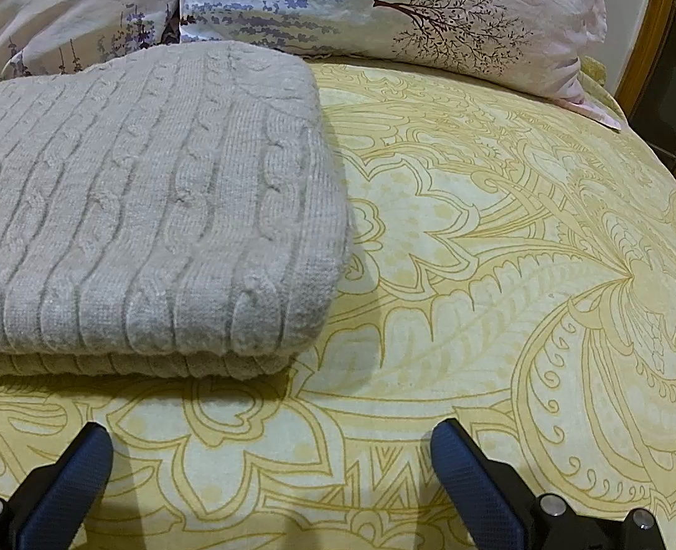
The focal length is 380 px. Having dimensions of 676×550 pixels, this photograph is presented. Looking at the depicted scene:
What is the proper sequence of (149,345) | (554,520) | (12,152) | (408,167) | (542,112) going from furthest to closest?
(542,112)
(408,167)
(12,152)
(149,345)
(554,520)

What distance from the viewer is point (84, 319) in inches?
3.22

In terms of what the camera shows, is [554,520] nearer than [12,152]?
Yes

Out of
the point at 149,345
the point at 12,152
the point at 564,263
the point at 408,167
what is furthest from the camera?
the point at 408,167

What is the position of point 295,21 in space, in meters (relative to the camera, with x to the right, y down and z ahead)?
(-0.022, -0.195, 0.244)

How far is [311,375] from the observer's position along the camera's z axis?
0.12m

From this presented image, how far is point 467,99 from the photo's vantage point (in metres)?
0.28

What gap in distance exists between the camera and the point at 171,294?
86 millimetres

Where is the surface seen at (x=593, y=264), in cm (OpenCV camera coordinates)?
(14.5, -1.1, 18.0)

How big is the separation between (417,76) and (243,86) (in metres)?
0.19

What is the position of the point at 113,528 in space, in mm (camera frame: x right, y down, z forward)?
(-67, 77, 82)

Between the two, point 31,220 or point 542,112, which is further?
point 542,112

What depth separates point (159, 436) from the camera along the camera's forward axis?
104 millimetres

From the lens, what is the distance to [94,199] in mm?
101

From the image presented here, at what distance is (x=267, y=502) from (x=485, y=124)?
0.27m

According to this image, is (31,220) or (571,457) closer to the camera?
(31,220)

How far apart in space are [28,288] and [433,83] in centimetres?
30.9

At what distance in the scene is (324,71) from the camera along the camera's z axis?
10.55 inches

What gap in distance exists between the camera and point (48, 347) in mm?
82

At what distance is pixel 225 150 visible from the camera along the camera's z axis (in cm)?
12.0

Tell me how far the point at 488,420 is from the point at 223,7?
0.31 metres

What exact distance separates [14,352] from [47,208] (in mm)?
48

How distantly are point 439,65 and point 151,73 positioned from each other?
0.24 meters
